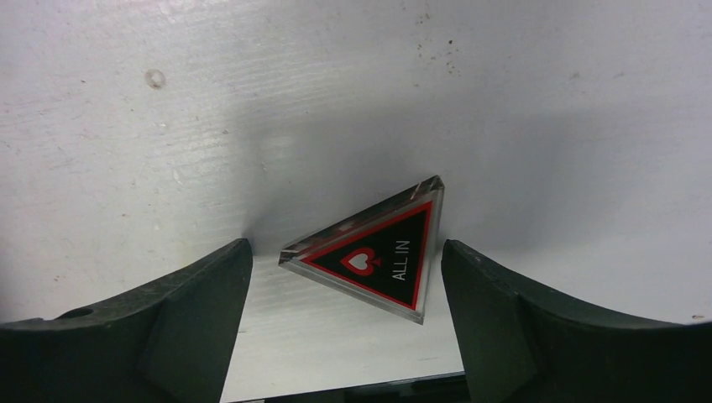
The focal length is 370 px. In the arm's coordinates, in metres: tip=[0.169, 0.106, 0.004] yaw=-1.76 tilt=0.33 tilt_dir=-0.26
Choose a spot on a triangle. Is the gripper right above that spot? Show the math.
Triangle: pixel (367, 256)
Going straight down, the gripper lands at: (345, 245)
Offset right in the image: about 0.009 m
Offset up in the image: about -0.002 m
Image right, in the arm's axes = (cos(yaw), sin(yaw)) = (cos(-1.76), sin(-1.76)) = (-0.188, -0.982)
Image up, in the arm's axes = (-sin(yaw), cos(yaw)) = (0.982, -0.188)
Move = offset right * image right + offset up * image up = 0.009 * (-0.188, -0.982) + (-0.002) * (0.982, -0.188) = (-0.004, -0.008) m
New position = tip + move = (0.169, 0.106) + (-0.004, -0.008) = (0.165, 0.098) m
Length of the move = sqrt((-0.004)^2 + (-0.008)^2) = 0.009 m
Lined up (within 0.02 m)? 0.009 < 0.02, so yes
